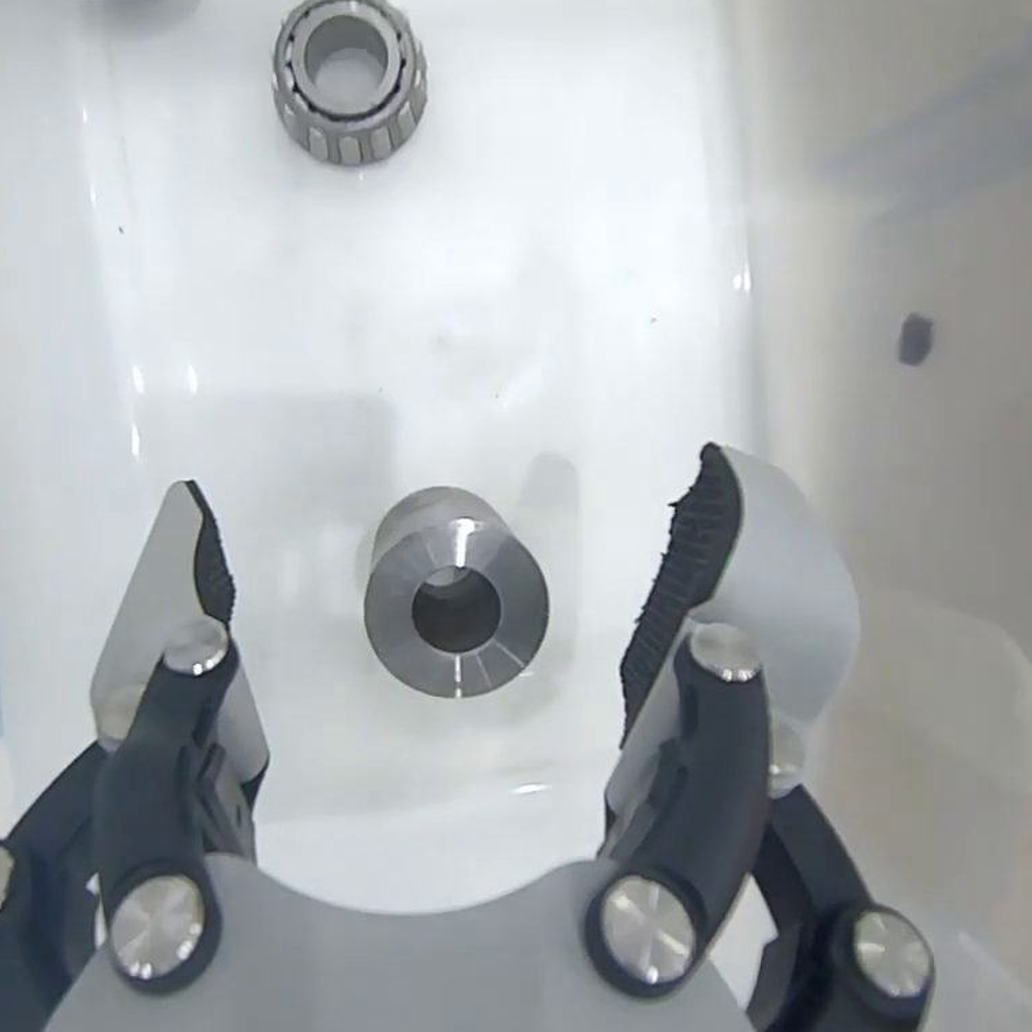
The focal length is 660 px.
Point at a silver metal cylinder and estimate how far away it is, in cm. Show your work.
Pixel: (457, 604)
Opposite edges: (377, 655), (518, 539)
Apparent span = √((518 - 377)² + (655 - 539)²) = 183 px
Actual span ≈ 3.7 cm
Distance = focal length × actual span / apparent span = 660 × 3.7 / 183 = 13.3 cm
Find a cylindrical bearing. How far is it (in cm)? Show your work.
Pixel: (341, 119)
Opposite edges: (273, 76), (426, 76)
Apparent span = 426 - 273 = 153 px
Actual span ≈ 3.6 cm
Distance = focal length × actual span / apparent span = 660 × 3.6 / 153 = 15.5 cm
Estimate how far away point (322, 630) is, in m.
0.182
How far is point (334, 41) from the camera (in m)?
0.155
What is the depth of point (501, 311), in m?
0.173
